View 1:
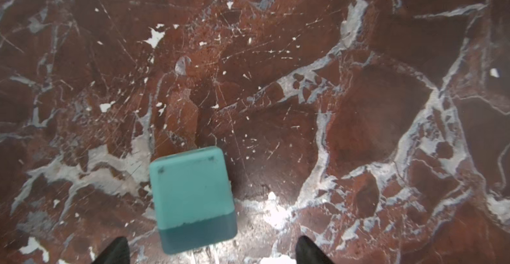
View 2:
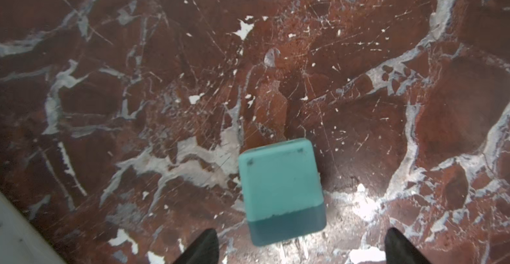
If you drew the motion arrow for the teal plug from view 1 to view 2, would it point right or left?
right
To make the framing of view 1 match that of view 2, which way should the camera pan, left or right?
left
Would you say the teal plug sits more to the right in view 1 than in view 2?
no
